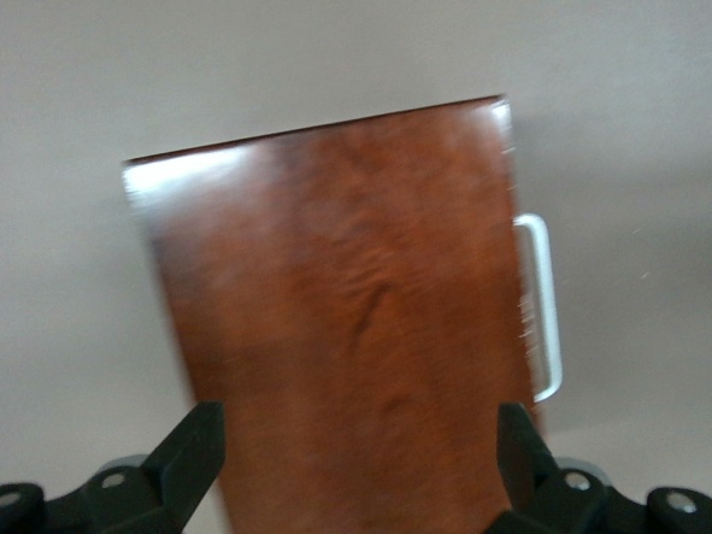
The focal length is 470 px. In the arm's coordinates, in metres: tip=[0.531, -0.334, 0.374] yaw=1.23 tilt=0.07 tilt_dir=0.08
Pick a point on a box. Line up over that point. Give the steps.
Box: pixel (348, 316)
Spot straight below the gripper: (367, 300)
Gap right in the picture: about -0.014 m
Gap up in the picture: about -0.011 m
Picture right, in the arm's axes = (cos(yaw), sin(yaw)) = (cos(1.23), sin(1.23)) = (0.334, 0.942)
Picture up, in the arm's axes = (-sin(yaw), cos(yaw)) = (-0.942, 0.334)
Move = gap right * picture right + gap up * picture up = -0.014 * (0.334, 0.942) + (-0.011) * (-0.942, 0.334) = (0.006, -0.017) m
New position = tip + move = (0.531, -0.334) + (0.006, -0.017) = (0.537, -0.351) m
Length of the move = sqrt(0.006^2 + (-0.017)^2) = 0.018 m
Lined up before the move (within 0.02 m)? 0.018 < 0.02, so yes
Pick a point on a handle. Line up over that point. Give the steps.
Handle: pixel (543, 306)
Spot straight below the gripper: (367, 300)
Gap right in the picture: about 0.206 m
Gap up in the picture: about -0.070 m
Picture right, in the arm's axes = (cos(yaw), sin(yaw)) = (cos(1.23), sin(1.23)) = (0.334, 0.942)
Picture up, in the arm's axes = (-sin(yaw), cos(yaw)) = (-0.942, 0.334)
Move = gap right * picture right + gap up * picture up = 0.206 * (0.334, 0.942) + (-0.070) * (-0.942, 0.334) = (0.135, 0.171) m
New position = tip + move = (0.531, -0.334) + (0.135, 0.171) = (0.666, -0.163) m
Length of the move = sqrt(0.135^2 + 0.171^2) = 0.218 m
Lined up before the move (within 0.02 m)? 0.218 >= 0.02, so no
